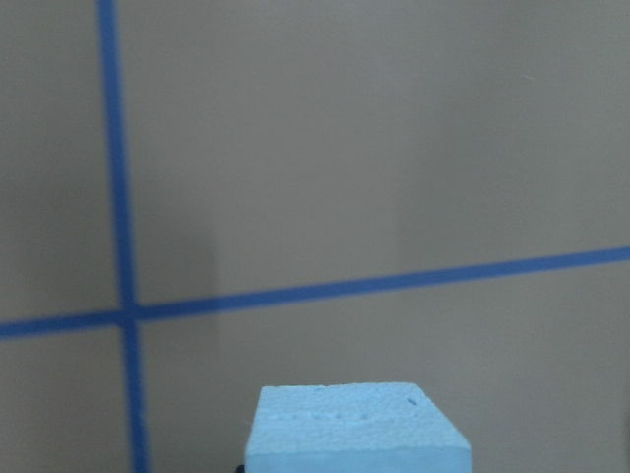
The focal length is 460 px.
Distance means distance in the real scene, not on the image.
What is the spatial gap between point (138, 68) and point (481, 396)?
30.4 centimetres

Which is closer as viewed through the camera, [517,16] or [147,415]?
[147,415]

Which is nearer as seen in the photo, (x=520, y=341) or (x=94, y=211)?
(x=94, y=211)

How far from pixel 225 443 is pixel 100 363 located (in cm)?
8.9

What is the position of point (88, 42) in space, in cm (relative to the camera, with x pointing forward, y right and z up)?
(25.9, -12.9, 11.1)

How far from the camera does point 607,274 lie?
1.086ft

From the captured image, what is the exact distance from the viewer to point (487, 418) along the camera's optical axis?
0.315 meters

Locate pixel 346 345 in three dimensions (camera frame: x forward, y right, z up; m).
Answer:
(0.294, 0.020, -0.069)

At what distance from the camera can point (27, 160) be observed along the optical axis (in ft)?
0.835

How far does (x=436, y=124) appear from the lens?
301 millimetres

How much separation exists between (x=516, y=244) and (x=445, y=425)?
9.59 inches

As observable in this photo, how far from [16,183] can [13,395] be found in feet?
0.391

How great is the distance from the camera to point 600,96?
0.325 meters

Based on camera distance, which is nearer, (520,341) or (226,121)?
(226,121)

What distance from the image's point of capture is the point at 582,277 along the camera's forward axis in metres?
0.327

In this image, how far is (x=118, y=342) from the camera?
266 mm

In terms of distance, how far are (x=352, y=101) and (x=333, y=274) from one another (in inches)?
4.34

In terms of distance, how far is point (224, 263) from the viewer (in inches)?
10.92

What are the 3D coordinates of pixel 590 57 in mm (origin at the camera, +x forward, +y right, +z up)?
(323, 195, 128)

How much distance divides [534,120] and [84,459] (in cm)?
35.8

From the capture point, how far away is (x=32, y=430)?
0.259m
